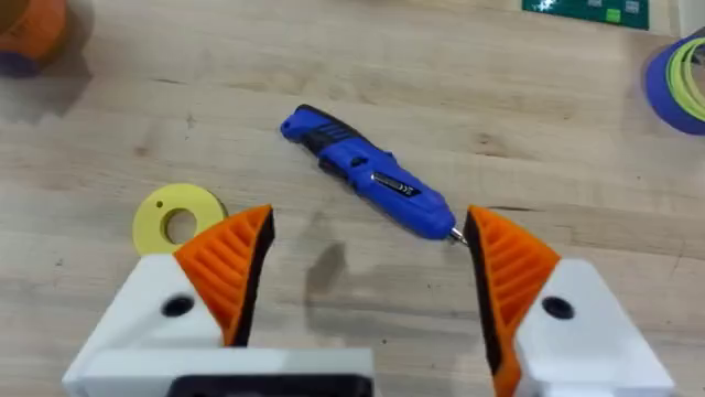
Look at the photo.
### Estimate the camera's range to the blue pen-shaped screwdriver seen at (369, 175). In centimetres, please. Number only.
40.5

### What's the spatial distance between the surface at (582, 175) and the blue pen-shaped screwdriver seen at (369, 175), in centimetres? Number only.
25.2

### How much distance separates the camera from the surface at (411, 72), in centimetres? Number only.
47.7

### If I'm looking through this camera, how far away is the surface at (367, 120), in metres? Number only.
0.460

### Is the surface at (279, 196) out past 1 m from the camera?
No

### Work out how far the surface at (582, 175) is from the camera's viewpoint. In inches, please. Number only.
18.2

